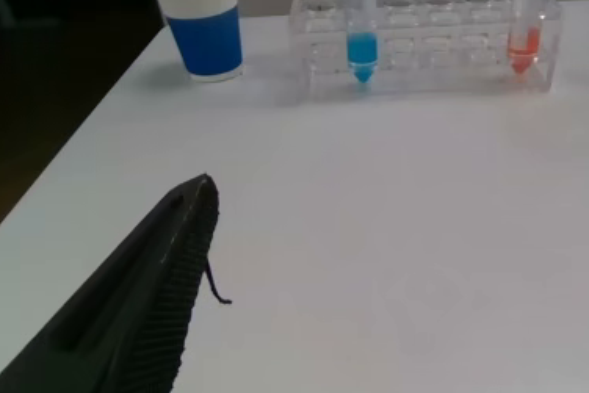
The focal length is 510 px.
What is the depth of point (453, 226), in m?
0.34
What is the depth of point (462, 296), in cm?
29.0
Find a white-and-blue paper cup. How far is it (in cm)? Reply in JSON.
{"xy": [199, 2], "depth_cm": 46.3}
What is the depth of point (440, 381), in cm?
25.0
